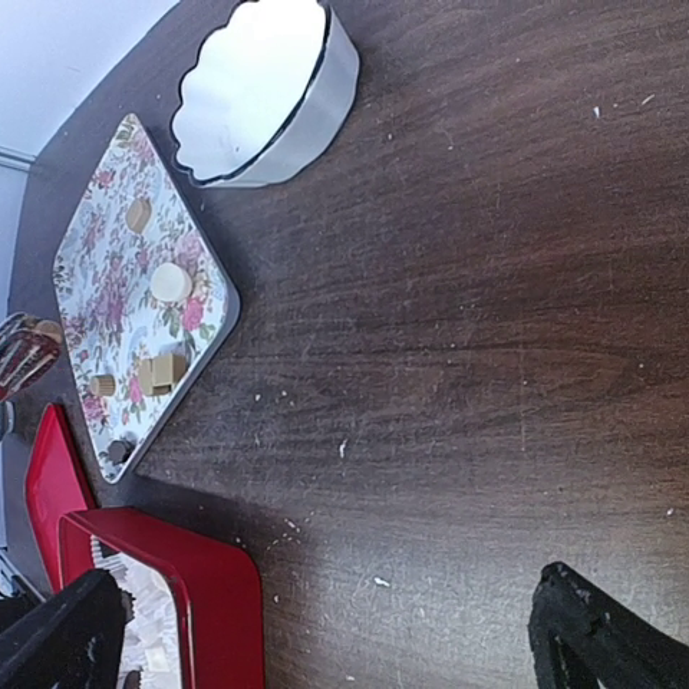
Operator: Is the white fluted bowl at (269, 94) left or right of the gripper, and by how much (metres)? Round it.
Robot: 0.04 to the left
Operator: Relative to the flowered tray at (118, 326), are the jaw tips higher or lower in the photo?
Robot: lower
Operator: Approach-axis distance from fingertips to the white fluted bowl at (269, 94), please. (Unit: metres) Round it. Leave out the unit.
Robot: 0.27
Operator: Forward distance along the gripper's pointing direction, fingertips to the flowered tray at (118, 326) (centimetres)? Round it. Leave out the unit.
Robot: 31
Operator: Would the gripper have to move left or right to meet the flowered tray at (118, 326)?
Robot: left
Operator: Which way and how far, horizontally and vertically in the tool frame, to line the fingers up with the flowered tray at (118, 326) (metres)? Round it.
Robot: 0.18 to the left, 0.06 down
